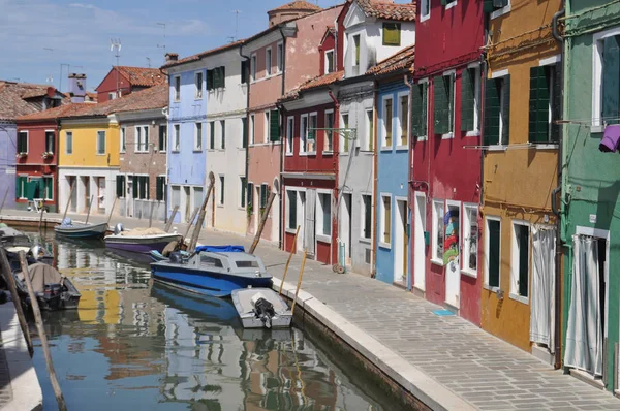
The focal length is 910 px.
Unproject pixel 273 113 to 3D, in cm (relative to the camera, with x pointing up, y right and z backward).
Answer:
(373, -148, -3653)

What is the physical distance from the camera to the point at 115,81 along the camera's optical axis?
65188mm

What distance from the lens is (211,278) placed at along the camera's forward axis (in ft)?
88.9

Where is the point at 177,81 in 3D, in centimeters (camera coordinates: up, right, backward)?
(685, -731, -4981)

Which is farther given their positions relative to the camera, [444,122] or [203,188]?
[203,188]

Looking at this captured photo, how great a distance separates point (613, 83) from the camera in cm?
1264

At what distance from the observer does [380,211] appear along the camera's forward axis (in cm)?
2581

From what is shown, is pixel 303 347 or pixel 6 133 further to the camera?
pixel 6 133

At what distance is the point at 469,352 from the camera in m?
15.9

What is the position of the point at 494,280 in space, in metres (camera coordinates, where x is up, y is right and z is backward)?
(-1.45, 3.56, -17.48)

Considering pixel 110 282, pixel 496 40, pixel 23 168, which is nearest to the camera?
pixel 496 40

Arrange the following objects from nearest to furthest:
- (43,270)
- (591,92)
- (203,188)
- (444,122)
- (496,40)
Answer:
(591,92) → (496,40) → (444,122) → (43,270) → (203,188)

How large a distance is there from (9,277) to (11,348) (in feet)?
4.21

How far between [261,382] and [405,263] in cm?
794

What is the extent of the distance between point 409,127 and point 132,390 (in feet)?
34.4

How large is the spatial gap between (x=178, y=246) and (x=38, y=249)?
603 centimetres

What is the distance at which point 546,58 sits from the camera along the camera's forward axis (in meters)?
15.0

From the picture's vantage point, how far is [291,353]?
19578 mm

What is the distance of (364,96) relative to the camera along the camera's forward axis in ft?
88.6

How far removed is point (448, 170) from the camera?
20234 mm

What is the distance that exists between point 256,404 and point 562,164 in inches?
255

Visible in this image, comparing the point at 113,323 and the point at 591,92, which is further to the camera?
the point at 113,323

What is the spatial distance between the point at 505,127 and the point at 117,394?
28.1ft
